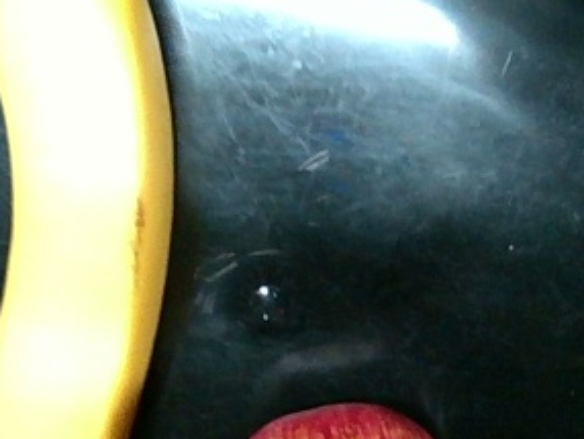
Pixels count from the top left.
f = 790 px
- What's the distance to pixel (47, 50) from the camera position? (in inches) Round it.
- Around 7 in.
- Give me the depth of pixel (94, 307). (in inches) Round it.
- Approximately 7 in.
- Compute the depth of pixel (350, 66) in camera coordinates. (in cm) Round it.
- I'd estimate 21 cm.
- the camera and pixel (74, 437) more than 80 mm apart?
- Yes
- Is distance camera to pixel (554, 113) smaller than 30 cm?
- Yes
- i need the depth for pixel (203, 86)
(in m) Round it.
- Looks like 0.21 m.
